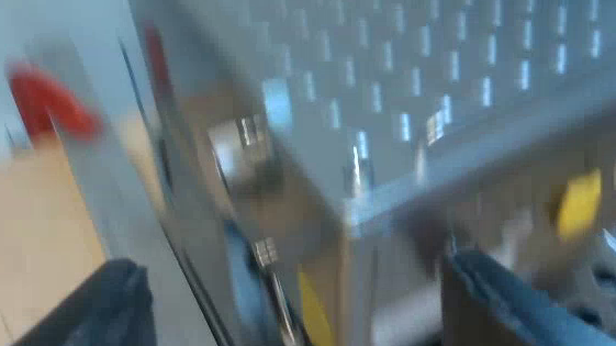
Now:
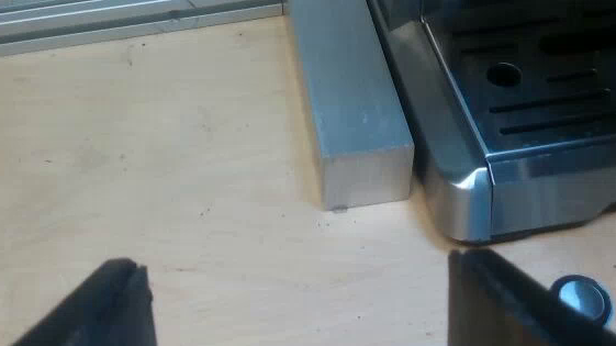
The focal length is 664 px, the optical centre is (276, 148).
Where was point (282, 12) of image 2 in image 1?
hidden
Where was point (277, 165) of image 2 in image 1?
out of view
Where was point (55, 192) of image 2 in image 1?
out of view
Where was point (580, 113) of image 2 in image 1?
out of view
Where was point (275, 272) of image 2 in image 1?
out of view
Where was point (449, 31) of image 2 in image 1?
out of view
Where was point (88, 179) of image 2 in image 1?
out of view
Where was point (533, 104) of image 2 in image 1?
out of view
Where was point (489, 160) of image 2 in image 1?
out of view
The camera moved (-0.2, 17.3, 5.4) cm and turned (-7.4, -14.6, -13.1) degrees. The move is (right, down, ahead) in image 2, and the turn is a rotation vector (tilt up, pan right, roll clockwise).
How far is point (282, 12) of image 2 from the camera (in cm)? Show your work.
Same point in image 1: hidden, so can't triangulate
Depth by eye: about 50.9 cm
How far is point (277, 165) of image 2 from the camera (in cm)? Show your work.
Same point in image 1: out of view, so can't triangulate
Depth by eye: about 41.8 cm
